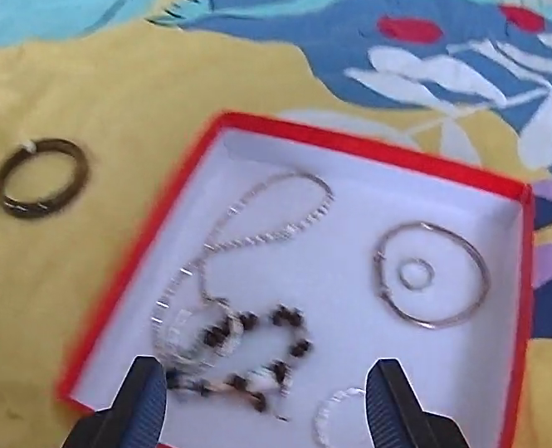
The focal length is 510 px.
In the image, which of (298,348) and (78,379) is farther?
(298,348)

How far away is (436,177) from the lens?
0.998 ft

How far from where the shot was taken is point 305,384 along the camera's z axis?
9.85 inches

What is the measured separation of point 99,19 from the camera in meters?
0.489

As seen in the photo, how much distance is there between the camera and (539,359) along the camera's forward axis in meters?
0.249

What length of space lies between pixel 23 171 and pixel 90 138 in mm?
58

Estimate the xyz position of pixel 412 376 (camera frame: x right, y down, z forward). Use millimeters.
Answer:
(71, 78, 251)

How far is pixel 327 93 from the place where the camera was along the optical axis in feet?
1.270

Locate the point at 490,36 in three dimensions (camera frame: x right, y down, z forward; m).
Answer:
(0.208, -0.182, 0.443)

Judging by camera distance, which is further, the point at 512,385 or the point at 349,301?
the point at 349,301

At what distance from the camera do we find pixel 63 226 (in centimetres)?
31.9

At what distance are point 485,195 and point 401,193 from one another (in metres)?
0.054

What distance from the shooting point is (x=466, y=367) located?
250 mm

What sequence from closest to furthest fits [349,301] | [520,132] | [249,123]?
[349,301] → [249,123] → [520,132]

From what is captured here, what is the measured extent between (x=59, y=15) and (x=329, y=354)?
0.478 metres

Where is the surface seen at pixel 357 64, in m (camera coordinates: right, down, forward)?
(0.068, -0.134, 0.412)

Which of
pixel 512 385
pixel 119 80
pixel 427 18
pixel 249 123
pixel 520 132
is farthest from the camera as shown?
pixel 427 18

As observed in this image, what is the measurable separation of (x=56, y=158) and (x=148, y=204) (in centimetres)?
10.1

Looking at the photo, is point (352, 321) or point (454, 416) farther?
point (352, 321)

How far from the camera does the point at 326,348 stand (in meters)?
0.262

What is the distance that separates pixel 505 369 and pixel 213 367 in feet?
0.487

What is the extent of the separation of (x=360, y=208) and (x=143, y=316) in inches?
5.80

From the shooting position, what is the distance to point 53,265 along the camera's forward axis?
0.980 feet
